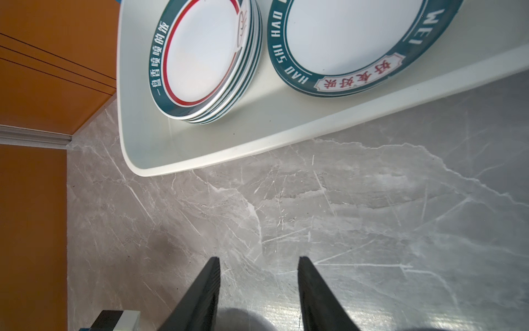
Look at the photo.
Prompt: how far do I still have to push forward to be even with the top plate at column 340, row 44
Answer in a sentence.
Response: In the gripper's forward direction, the gap from the tips to the top plate at column 340, row 44 measures 17.3 cm.

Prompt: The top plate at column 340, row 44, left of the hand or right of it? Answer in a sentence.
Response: Measured against the claw, the top plate at column 340, row 44 lies right.

